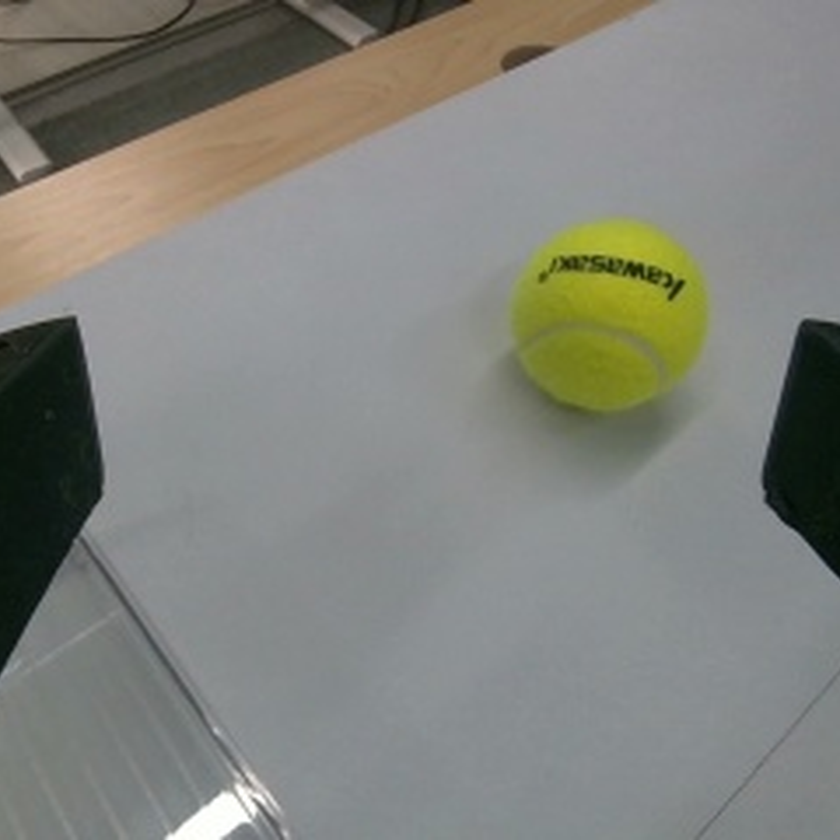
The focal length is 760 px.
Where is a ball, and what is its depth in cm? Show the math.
Pixel: (610, 316)
Endpoints: (512, 315), (708, 315)
Apparent size = 708 − 512 = 196 px
Physical size ≈ 6.3 cm
Distance = focal length × physical size ÷ apparent size = 760 × 6.3 ÷ 196 = 24.4 cm
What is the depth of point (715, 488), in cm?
26.3
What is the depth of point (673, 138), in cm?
38.6
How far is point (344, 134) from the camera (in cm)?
42.1
